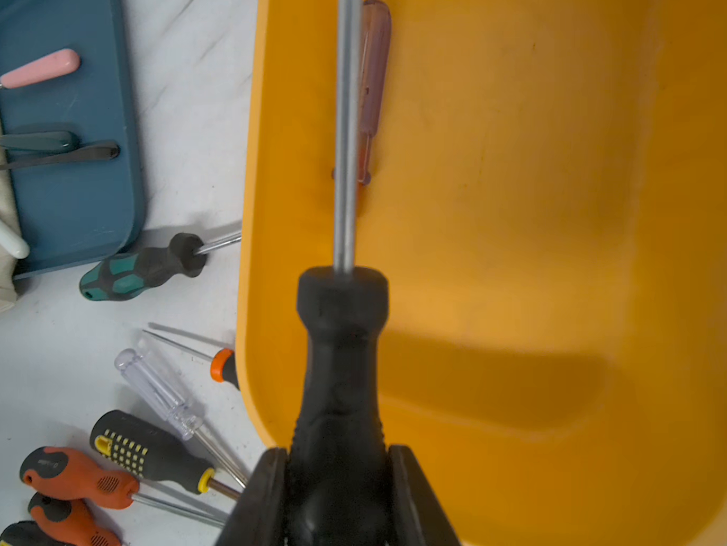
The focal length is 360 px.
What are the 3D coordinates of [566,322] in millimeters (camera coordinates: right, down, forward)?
(88, 20, 164)

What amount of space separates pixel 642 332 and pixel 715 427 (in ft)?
0.15

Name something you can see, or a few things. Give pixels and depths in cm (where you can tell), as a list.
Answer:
- reddish screwdriver (374, 84): 17.2 cm
- blue tray (73, 111): 26.0 cm
- black-handled screwdriver (341, 364)
- storage box (667, 304): 13.6 cm

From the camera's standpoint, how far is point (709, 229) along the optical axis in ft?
0.39

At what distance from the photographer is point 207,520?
0.24 m

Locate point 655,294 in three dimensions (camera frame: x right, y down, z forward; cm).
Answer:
(11.0, 0.8, 14.4)

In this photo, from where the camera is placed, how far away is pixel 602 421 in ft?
0.51

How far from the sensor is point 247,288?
0.14 meters

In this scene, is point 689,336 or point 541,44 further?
point 541,44

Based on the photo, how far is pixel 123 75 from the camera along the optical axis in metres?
0.23

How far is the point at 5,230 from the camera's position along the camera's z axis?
10.65 inches

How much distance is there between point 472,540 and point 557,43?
0.18m

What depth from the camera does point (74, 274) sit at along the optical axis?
27.2 centimetres

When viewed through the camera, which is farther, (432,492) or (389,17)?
(389,17)

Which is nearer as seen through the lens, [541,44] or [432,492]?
[432,492]

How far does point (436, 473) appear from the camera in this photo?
0.473 ft

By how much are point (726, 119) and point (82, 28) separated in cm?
37.8

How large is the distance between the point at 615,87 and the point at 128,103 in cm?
28.2
